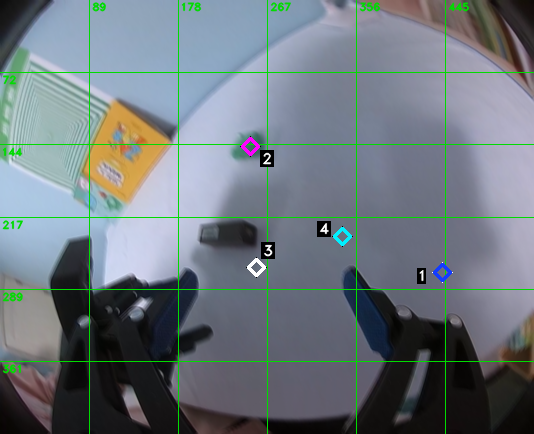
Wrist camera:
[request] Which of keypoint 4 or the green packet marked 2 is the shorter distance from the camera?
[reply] Should be keypoint 4.
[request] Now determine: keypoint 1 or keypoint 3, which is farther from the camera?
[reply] It's keypoint 3.
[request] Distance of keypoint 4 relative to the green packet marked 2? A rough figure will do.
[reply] It's about 19 centimeters.
